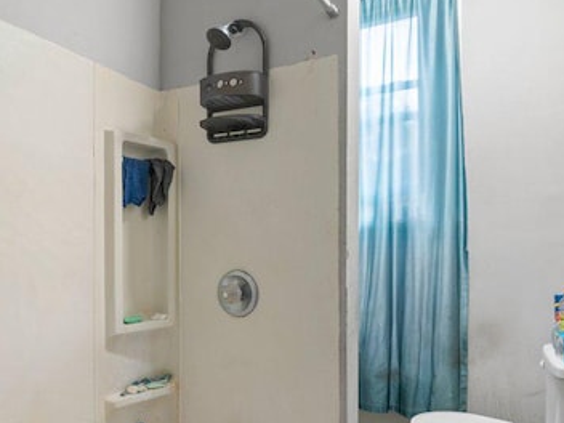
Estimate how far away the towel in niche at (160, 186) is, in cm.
155.7
